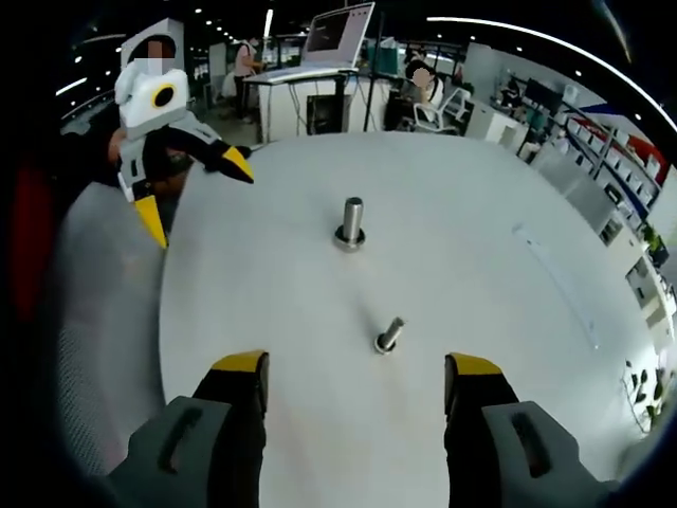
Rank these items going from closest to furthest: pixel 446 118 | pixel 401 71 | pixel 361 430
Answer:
pixel 361 430, pixel 401 71, pixel 446 118

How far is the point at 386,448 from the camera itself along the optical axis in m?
0.139

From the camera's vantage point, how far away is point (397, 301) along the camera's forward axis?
237 millimetres

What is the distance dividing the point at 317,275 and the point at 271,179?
0.227 meters

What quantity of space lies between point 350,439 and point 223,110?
4.982 m

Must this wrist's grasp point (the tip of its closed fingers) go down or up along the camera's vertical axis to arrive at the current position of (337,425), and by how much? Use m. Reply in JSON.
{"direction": "down", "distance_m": 0.081}

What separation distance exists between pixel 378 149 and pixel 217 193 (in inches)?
14.38

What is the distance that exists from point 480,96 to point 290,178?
4.093 meters

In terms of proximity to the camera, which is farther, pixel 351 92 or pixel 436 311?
pixel 351 92

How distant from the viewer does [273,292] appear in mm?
232

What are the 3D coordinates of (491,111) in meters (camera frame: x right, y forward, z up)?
(1.900, 2.029, 1.927)

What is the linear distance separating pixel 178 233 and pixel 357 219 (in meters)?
0.274

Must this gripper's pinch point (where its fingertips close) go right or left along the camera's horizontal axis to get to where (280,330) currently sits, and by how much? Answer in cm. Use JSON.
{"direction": "left", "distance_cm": 6.8}

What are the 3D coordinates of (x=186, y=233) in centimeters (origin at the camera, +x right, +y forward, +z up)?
(-24.2, 27.6, 3.7)

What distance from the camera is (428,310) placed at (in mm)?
231

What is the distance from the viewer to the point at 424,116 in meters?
1.817

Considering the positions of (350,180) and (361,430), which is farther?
(350,180)

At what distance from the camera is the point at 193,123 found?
6.96 inches

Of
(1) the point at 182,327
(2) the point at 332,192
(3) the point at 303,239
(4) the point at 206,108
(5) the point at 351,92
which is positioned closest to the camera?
(1) the point at 182,327

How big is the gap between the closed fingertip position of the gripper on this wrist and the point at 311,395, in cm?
8.0

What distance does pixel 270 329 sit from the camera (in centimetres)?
20.5

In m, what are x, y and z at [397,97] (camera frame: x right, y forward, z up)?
(0.494, 1.765, 1.574)

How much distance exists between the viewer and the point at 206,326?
0.196 m

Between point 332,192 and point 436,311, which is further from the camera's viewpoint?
point 332,192

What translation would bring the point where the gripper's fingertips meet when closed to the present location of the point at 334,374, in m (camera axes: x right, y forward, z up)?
(-0.015, 0.058, -0.043)

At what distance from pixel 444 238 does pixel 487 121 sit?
10.224 ft

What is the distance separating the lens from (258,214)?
0.309 metres
